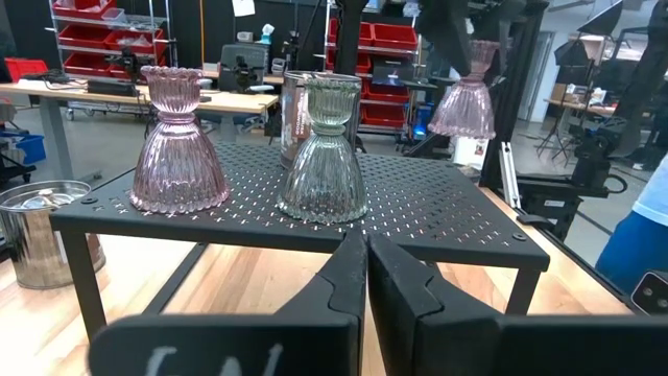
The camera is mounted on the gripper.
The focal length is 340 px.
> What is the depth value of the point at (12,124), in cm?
About 287.6 cm.
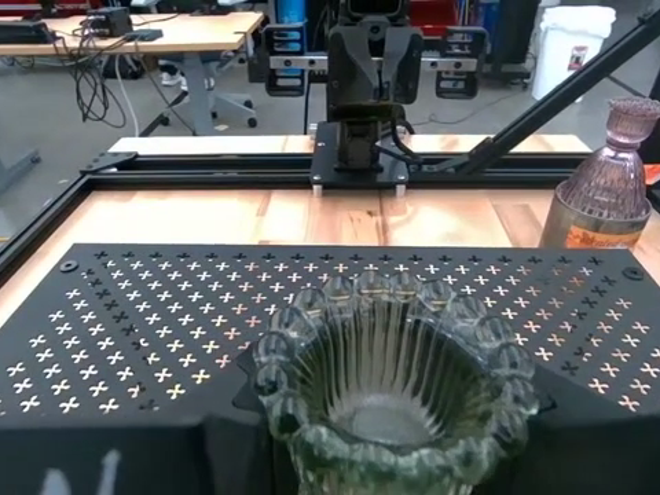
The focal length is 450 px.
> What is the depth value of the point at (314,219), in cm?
About 53.2 cm.
